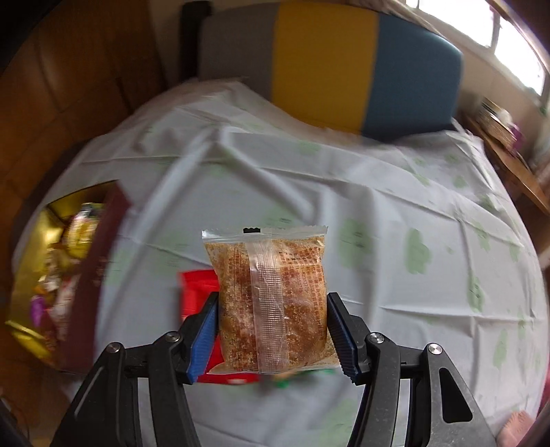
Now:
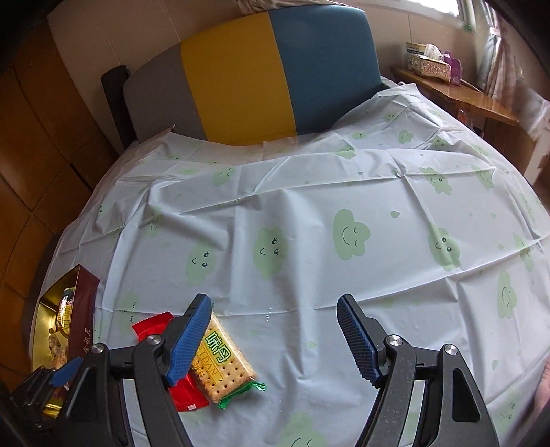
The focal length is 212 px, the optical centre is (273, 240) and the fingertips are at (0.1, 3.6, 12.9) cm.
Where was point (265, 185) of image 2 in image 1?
[354, 176]
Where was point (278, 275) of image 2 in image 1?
[360, 268]
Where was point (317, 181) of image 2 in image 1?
[398, 194]
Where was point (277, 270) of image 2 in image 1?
[359, 263]
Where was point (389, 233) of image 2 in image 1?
[443, 264]
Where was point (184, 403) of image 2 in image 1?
[226, 376]
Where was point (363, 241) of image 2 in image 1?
[425, 263]
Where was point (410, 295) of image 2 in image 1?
[446, 320]
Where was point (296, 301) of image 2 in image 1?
[371, 297]
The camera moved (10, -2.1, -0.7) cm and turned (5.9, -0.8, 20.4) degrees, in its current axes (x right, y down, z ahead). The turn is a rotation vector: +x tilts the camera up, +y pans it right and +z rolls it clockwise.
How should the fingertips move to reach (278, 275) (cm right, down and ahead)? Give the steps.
Same point in image 1: (360, 268)
Lens distortion: small
Corrected for the turn = (360, 268) rotated by (-5.9, 0.8, -20.4) degrees = (373, 257)
Disparity in x = 373 - 278 = 95 px
Pixels from centre = 373 - 273 = 100 px
Depth = (focal length · move right - pixels from centre · move ahead) / disparity = (212 · 10 - 100 · (-0.7)) / 95 = (2120 - (-70)) / 95 = 2190 / 95 = 23.1 cm
Right of the camera = (x - centre x) · depth / focal length = (278 - 273) · 23.1 / 212 = 0.5 cm
Down from the camera = (y - centre y) · depth / focal length = (275 - 240) · 23.1 / 212 = 3.8 cm
Offset = (right, down, depth) - fingertips = (0.5, 3.8, 23.1) - (0.1, 3.6, 12.9) = (0.4, 0.2, 10.2) cm
Between the fingers? no
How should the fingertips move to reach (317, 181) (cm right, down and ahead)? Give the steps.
Same point in image 1: (398, 194)
Lens distortion: too large to triangulate
Estimated depth ≈ 28.9 cm
Right of the camera ≈ 6.3 cm
Down from the camera ≈ -8.3 cm
Offset = (right, down, depth) - fingertips = (6.3, -8.3, 28.9) - (0.1, 3.6, 12.9) = (6.2, -11.9, 16.0) cm
Between the fingers? no
